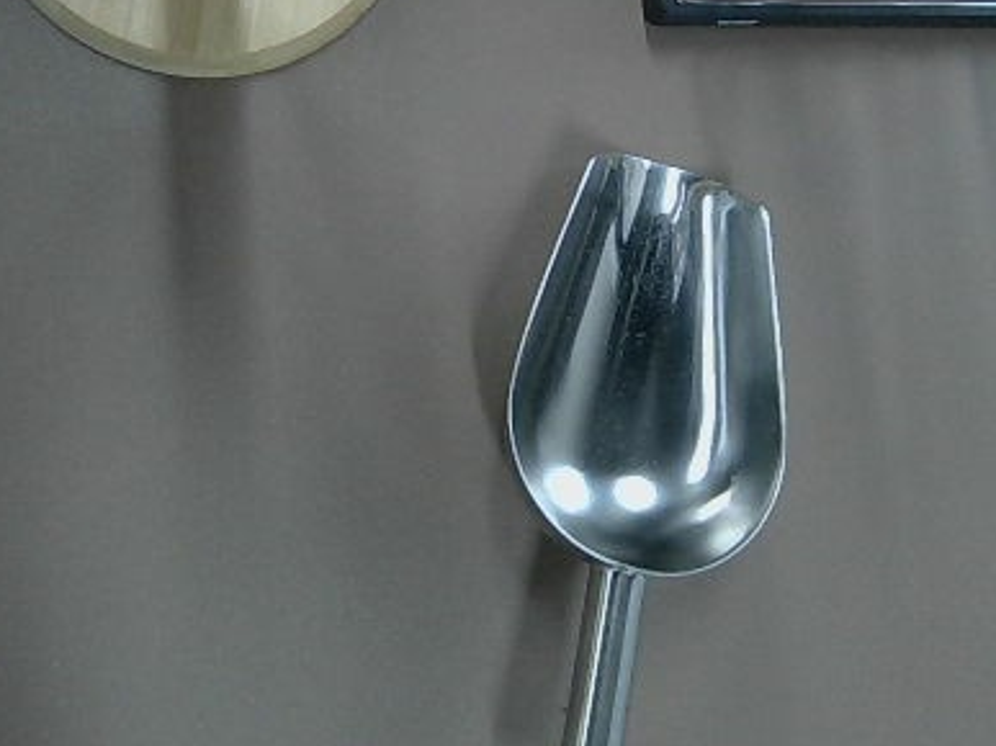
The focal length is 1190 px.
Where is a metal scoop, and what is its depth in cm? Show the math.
Pixel: (647, 418)
Edge pixels: (528, 492), (775, 492)
Size in pixels = 775 − 528 = 247 px
True size ≈ 8.4 cm
Distance = focal length × true size ÷ size in pixels = 1190 × 8.4 ÷ 247 = 40.5 cm
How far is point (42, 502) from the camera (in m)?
0.378
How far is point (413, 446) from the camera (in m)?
0.407
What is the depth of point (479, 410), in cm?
41.4
